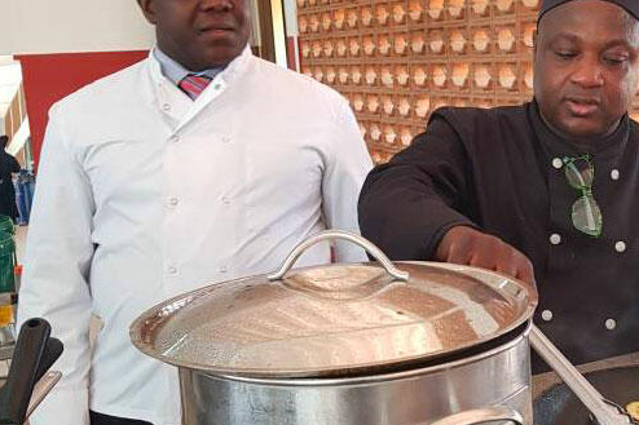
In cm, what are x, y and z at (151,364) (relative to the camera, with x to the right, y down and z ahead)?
(-36, 33, 213)

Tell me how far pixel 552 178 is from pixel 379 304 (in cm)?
113

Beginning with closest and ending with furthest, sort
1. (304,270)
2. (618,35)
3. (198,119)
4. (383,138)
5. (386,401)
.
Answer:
(386,401) → (304,270) → (618,35) → (198,119) → (383,138)

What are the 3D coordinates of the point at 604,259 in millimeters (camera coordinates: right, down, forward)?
(561, 90, 1862)

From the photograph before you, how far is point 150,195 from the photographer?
7.17 feet

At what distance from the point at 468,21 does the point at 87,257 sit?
270cm

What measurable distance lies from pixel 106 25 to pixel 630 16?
22.6 ft

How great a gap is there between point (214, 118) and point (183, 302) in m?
1.30

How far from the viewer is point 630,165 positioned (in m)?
1.92

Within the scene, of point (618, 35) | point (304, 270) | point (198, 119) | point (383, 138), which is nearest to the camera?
point (304, 270)

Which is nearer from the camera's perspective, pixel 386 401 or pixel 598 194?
pixel 386 401

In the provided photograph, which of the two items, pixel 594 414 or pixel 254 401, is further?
pixel 594 414

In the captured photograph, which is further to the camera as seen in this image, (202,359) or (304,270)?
(304,270)

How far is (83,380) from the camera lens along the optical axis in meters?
2.21

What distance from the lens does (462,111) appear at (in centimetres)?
205

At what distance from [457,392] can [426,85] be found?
4.18 meters

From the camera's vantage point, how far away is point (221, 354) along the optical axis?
2.67ft

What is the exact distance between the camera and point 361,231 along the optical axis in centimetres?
190

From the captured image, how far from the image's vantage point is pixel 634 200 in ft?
6.25

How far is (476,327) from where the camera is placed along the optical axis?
0.82m

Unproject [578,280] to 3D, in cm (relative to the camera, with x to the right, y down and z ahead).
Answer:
(50, 13, 184)

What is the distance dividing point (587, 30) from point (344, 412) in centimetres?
121

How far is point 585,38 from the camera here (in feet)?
5.81
